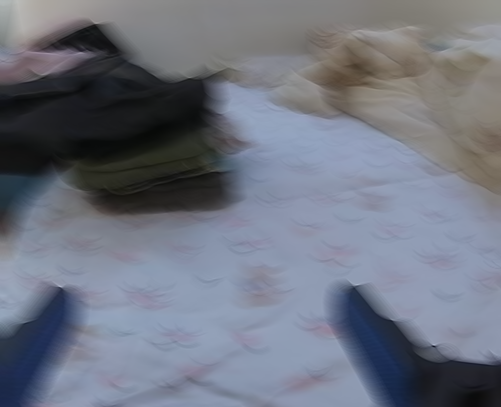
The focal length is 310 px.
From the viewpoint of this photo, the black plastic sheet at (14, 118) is 514 millimetres away.
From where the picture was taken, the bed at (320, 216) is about 511 millimetres away.
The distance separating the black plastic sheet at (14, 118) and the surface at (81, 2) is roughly 1155 millimetres.
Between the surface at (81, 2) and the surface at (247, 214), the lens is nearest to the surface at (247, 214).
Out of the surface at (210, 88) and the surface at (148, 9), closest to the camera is the surface at (210, 88).
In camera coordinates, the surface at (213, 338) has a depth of 334 millimetres.
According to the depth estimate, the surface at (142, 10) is 1309 millimetres from the camera.
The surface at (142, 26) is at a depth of 1356 millimetres.
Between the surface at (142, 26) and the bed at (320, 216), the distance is 1408 millimetres.
